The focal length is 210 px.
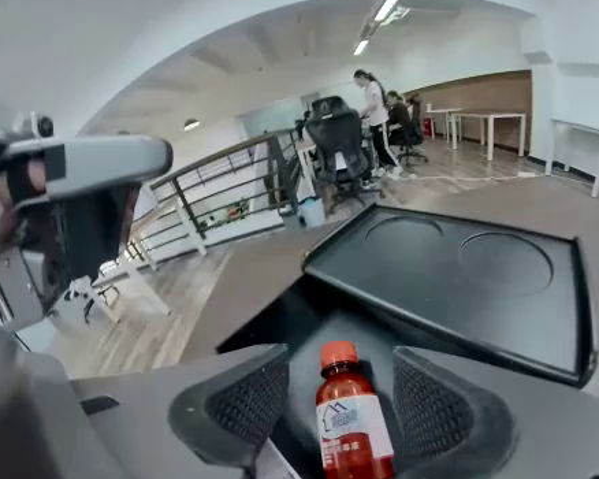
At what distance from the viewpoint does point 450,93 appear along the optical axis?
3493 mm

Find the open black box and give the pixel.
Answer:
(290,329)

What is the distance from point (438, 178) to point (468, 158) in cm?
116.1

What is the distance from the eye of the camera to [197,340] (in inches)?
11.71

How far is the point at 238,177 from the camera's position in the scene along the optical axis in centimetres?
280.4

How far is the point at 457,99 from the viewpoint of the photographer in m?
3.359

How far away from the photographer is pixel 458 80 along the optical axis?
3018 millimetres

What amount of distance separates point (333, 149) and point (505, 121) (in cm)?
350.9

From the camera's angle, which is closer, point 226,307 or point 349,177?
point 226,307

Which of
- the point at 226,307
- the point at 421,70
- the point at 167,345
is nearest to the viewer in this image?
the point at 226,307

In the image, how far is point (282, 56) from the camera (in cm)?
504.5

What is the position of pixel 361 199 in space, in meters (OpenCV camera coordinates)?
(0.761, -0.509, 2.468)

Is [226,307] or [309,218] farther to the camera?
[309,218]

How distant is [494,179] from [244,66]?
22.990 feet

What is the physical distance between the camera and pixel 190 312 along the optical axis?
1.794 m

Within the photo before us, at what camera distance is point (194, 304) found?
73.92 inches

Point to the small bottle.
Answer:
(350, 430)

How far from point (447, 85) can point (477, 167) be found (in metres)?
3.015

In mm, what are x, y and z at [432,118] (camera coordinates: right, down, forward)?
(3531, -3432, 4521)
